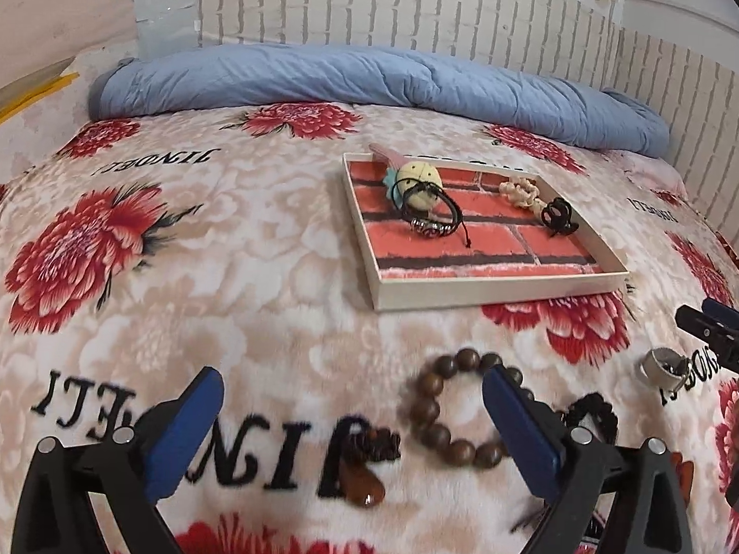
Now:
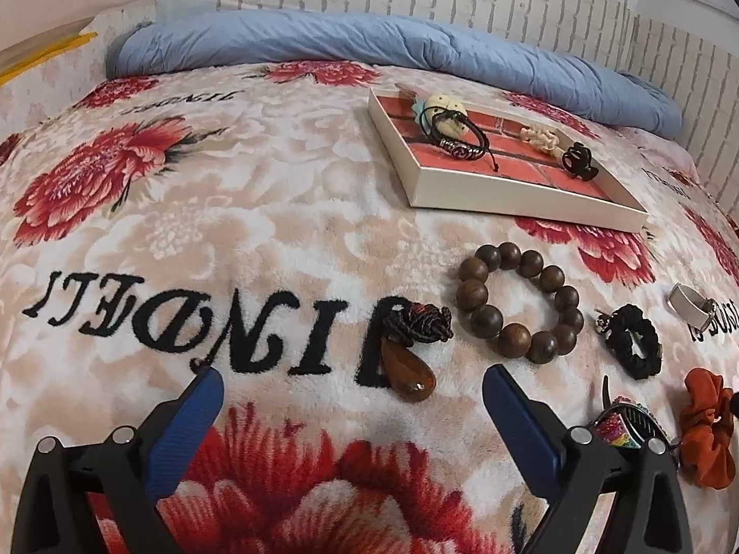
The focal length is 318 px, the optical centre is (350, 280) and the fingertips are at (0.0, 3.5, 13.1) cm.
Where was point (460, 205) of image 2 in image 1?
[424, 304]
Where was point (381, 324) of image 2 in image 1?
[339, 446]
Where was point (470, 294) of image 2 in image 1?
[422, 413]
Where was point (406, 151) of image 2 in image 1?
[370, 253]
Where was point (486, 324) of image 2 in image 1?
[434, 441]
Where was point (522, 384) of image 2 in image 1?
[466, 489]
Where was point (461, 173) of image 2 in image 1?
[423, 281]
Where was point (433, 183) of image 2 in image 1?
[395, 291]
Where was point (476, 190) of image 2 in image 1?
[440, 292]
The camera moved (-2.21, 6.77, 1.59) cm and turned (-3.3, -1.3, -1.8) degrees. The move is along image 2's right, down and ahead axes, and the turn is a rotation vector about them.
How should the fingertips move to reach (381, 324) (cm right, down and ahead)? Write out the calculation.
In image 1: (339, 446)
Lens distortion: too large to triangulate
Estimated depth ≈ 17.0 cm
Right of the camera = (x - centre x) × depth / focal length = (381 - 350) × 17.0 / 318 = 1.7 cm
Down from the camera = (y - centre y) × depth / focal length = (324 - 280) × 17.0 / 318 = 2.4 cm
Offset = (right, down, depth) - fingertips = (1.7, 2.4, 17.0) - (0.0, 3.5, 13.1) = (1.7, -1.1, 3.9) cm
Between the fingers? no
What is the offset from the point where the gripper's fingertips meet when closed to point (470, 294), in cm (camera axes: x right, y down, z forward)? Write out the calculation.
In image 1: (422, 413)
Lens distortion: too large to triangulate
Estimated depth ≈ 17.5 cm
Right of the camera ≈ 6.9 cm
Down from the camera ≈ 0.8 cm
Offset = (right, down, depth) - fingertips = (6.9, 0.8, 17.5) - (0.0, 3.5, 13.1) = (6.9, -2.7, 4.4) cm
Between the fingers? no
